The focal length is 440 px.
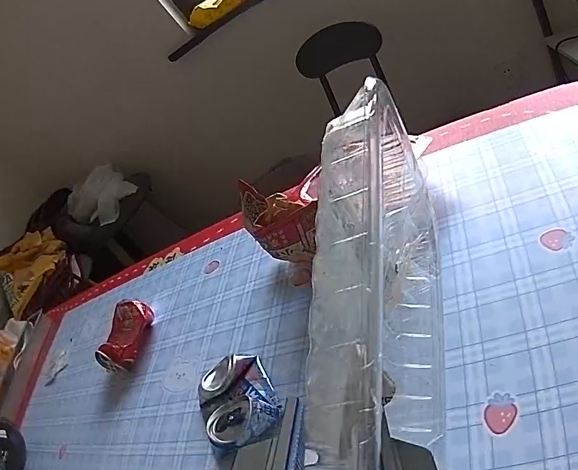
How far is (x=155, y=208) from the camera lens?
1473 millimetres

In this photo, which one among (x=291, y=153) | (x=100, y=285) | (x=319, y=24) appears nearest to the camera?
(x=100, y=285)

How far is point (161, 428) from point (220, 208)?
3.836 feet

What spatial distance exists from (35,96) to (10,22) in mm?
289

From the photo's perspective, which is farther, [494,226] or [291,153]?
[291,153]

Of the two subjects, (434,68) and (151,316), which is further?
(434,68)

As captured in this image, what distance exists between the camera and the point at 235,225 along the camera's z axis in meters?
0.660

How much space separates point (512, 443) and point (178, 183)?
141.5cm

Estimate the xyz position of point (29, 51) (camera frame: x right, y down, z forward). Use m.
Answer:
(-0.861, -0.633, 1.181)

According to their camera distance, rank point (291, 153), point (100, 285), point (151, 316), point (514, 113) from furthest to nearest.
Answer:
point (291, 153) → point (100, 285) → point (151, 316) → point (514, 113)

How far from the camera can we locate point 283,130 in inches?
54.44

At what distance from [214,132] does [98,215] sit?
448mm

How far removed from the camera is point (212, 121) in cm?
136.1

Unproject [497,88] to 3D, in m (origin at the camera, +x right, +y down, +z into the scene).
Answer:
(0.660, -0.497, 1.264)

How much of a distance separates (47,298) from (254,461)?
1198 millimetres

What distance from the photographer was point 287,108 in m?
1.334

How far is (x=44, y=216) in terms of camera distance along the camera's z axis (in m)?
1.319

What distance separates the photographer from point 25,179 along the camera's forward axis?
1.469m

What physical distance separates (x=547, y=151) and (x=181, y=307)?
499mm

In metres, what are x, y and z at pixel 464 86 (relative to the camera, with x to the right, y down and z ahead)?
(0.543, -0.488, 1.268)

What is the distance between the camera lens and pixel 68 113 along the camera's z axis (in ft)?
4.367

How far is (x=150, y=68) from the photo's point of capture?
1.250m

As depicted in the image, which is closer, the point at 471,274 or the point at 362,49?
the point at 471,274
